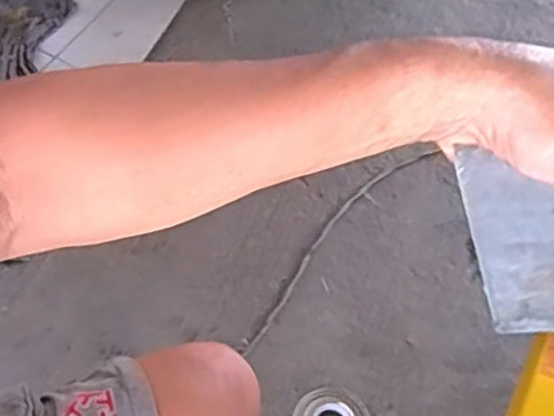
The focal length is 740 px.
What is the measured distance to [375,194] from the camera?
128.3 cm

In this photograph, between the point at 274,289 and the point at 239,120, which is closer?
the point at 239,120

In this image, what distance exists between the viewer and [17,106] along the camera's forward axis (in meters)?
0.32

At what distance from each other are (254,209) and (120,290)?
0.852 ft

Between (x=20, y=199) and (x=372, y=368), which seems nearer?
(x=20, y=199)

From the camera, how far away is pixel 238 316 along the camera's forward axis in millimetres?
1120

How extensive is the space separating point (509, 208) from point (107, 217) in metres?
0.21

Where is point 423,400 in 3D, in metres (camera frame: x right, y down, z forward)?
(0.202, 0.273, 1.098)

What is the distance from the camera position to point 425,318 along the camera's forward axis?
116.8 cm

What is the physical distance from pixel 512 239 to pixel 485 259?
0.65 inches

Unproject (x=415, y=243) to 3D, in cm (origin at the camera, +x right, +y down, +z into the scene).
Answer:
(21.8, 5.6, 124.7)

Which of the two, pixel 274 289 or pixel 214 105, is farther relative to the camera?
pixel 274 289

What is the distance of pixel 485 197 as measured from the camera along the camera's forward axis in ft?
1.33

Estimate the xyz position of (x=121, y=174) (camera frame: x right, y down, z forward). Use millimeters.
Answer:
(-72, -16, 334)

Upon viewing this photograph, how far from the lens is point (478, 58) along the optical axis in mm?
366

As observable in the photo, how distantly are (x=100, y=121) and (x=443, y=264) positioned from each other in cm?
97.0

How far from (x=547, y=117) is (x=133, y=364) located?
13.11 inches

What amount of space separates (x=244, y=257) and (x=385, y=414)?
308 mm

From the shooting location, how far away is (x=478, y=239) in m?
0.41

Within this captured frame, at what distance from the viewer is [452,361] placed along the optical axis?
1134mm

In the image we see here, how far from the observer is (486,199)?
1.334ft
